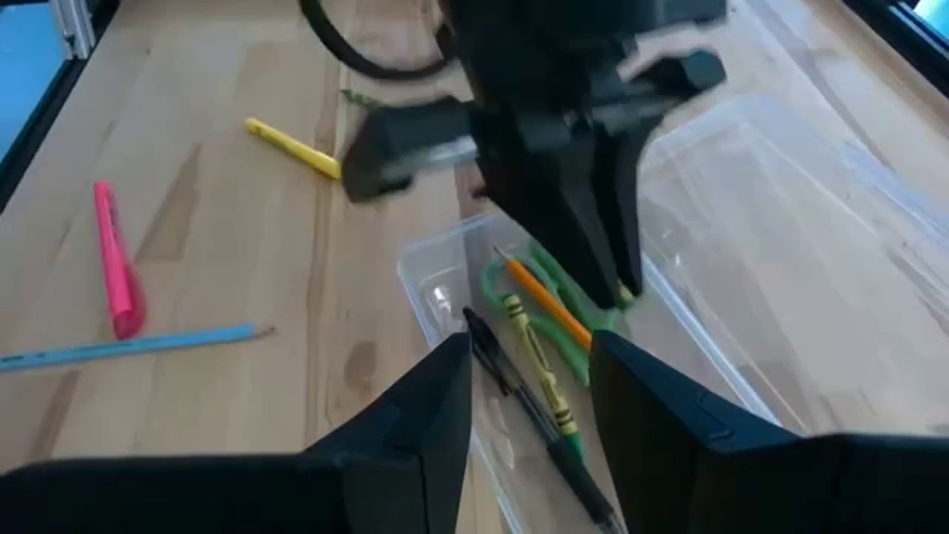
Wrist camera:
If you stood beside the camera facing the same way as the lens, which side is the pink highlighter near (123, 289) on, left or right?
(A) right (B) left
B
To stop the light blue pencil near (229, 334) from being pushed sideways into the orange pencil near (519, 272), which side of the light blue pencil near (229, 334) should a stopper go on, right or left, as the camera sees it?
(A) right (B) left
A
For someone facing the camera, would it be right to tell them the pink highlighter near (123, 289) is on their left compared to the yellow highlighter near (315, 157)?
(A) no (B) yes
A
